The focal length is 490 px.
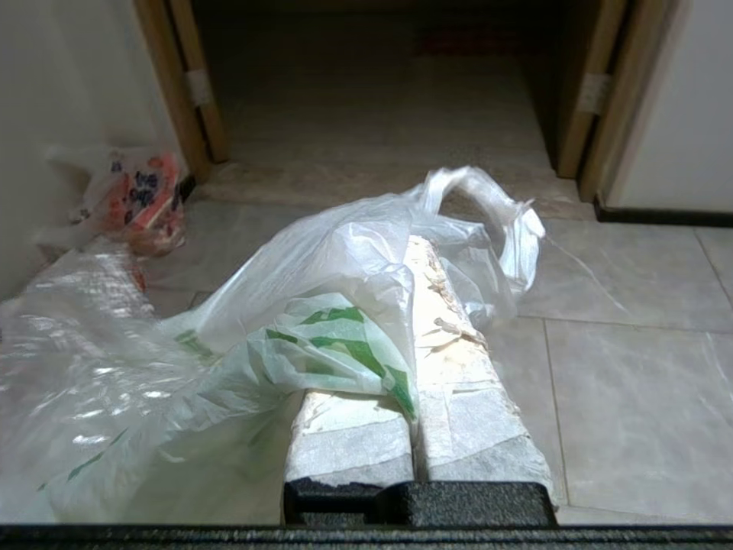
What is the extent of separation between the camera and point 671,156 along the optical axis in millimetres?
1179

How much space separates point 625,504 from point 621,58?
96.5 cm

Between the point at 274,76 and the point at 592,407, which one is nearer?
the point at 592,407

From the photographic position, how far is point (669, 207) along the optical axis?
4.177 ft

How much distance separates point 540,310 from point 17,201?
1192 millimetres

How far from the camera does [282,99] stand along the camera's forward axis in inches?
77.16

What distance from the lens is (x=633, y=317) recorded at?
108.6cm

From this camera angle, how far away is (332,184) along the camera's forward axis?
1.510 m

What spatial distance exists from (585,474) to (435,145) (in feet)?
3.699

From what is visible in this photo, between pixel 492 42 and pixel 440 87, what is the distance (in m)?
0.565

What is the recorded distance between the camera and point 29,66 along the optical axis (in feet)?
3.492

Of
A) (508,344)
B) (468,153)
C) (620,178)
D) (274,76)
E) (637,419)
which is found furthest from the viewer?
(274,76)

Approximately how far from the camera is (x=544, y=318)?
109.5 cm

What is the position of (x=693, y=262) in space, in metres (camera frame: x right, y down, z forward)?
(0.777, -0.030, 1.201)

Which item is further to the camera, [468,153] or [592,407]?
[468,153]

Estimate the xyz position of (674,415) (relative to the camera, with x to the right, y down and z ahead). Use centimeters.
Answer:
(55.9, 25.5, 91.4)

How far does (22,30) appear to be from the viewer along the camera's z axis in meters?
1.039
